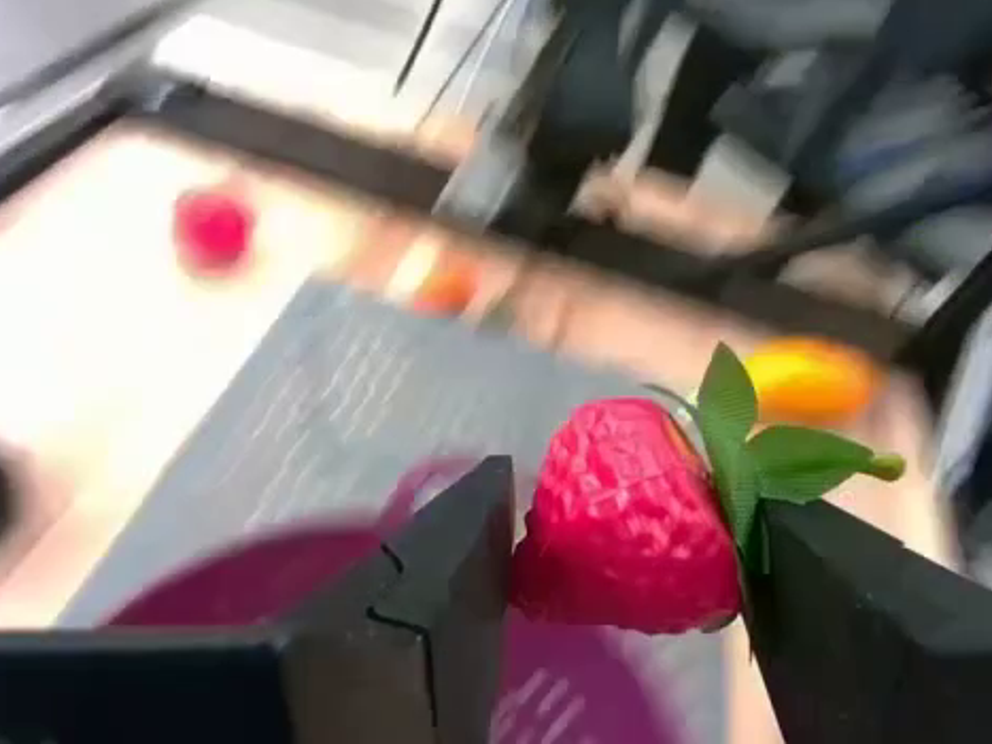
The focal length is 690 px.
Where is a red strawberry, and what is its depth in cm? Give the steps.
Position in the image: (623, 560)
Endpoints: (626, 398), (626, 628)
Size in the image = 628 - 398 = 230 px
Actual size ~ 3.1 cm
Distance = focal length * actual size / size in the image = 690 * 3.1 / 230 = 9.3 cm
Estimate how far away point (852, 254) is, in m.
0.700
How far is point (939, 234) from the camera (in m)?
0.649
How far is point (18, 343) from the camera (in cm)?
41.7
